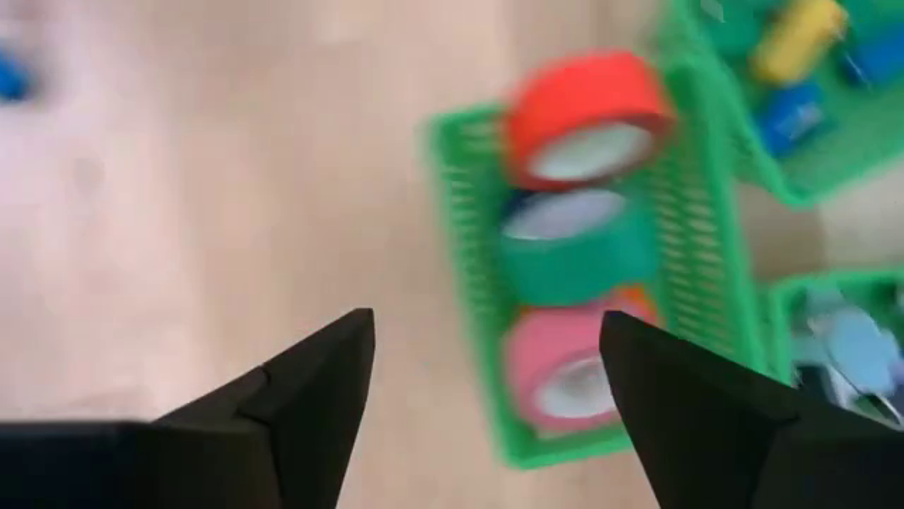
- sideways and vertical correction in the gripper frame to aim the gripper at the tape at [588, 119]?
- right by 3.7 cm; up by 4.4 cm
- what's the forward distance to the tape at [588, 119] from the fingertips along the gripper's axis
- approximately 6.8 cm
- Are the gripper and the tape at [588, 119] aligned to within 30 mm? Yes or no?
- no
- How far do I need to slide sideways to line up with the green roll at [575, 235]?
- right by 3.7 cm
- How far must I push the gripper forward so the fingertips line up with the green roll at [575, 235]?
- approximately 7.1 cm
